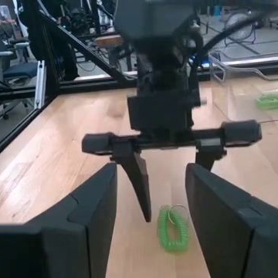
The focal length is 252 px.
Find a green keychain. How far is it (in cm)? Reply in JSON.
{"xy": [172, 226], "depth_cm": 28.2}
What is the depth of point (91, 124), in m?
0.56
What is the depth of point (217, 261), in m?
0.08
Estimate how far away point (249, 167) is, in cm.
35.7
